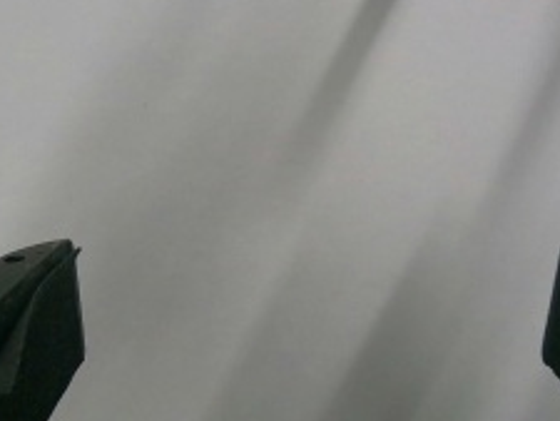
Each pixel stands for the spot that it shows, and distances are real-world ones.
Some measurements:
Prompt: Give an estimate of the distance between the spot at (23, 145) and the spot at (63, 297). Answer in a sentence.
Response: The segment joining the spot at (23, 145) and the spot at (63, 297) has a length of 9.0 cm.

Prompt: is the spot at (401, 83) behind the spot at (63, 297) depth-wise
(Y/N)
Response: Y

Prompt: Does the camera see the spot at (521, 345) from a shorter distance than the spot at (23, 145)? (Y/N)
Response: Y

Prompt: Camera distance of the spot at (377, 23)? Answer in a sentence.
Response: The spot at (377, 23) appears at a camera distance of 14.9 cm.

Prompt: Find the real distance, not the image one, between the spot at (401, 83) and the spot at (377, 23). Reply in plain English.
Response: Straight-line distance, the spot at (401, 83) to the spot at (377, 23): 1.8 cm.

